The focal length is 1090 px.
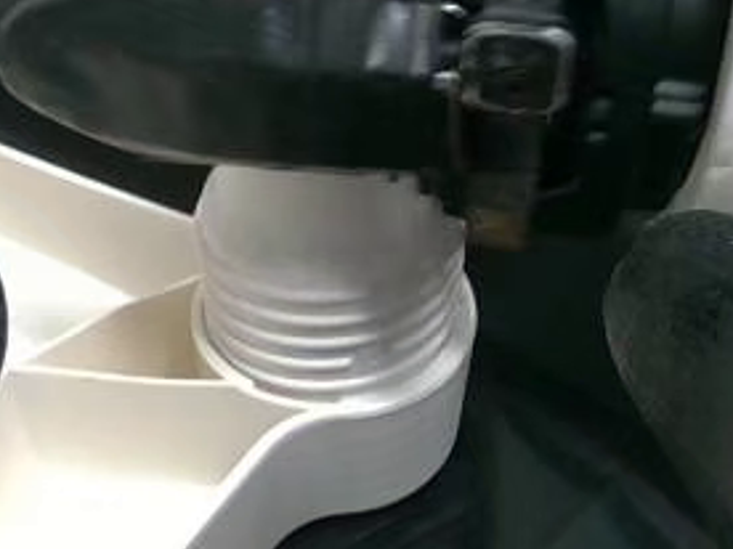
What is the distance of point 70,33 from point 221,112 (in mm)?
25

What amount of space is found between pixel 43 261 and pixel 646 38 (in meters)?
0.131

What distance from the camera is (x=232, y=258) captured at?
171mm

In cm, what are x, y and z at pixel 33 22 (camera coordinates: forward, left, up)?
(14.1, 4.5, 3.4)

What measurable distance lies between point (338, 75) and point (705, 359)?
5.7 centimetres

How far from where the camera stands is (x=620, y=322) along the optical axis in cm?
10.4

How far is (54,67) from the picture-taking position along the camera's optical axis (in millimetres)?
141

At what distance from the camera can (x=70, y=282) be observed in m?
0.212

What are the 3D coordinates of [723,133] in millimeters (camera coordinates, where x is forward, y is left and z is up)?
(134, -42, 17)

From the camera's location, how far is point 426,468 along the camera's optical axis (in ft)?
0.608

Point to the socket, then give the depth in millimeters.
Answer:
(389,460), 179 millimeters

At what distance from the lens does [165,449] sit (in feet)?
0.577

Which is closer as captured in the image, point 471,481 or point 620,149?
point 620,149

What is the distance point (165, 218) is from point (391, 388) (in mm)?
53

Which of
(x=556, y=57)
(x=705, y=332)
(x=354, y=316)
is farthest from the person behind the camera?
(x=354, y=316)

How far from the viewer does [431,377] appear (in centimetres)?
17.9

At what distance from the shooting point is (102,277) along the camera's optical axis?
0.687 feet
